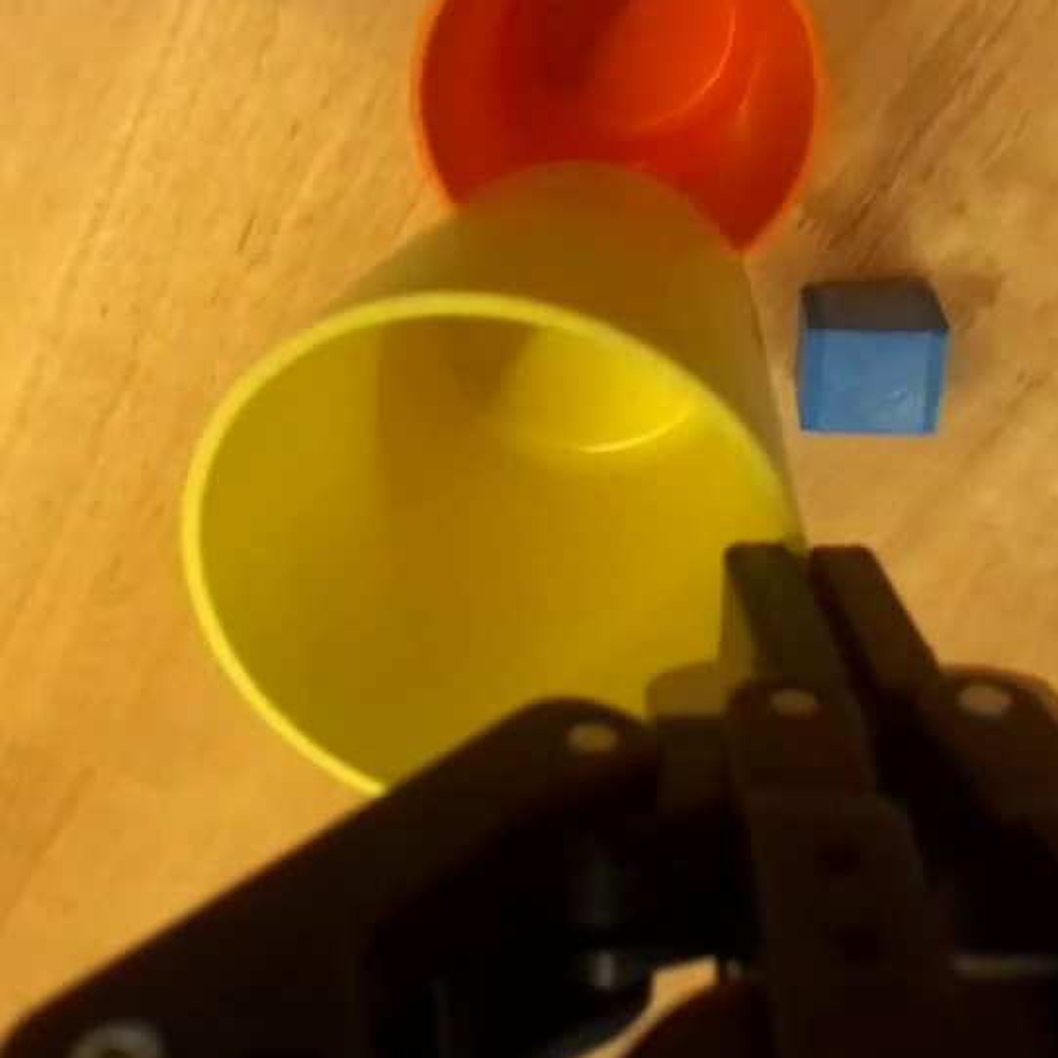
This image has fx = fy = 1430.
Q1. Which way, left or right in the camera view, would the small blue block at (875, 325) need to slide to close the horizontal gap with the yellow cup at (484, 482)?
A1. left

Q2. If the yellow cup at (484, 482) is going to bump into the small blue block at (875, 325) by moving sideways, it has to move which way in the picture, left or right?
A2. right

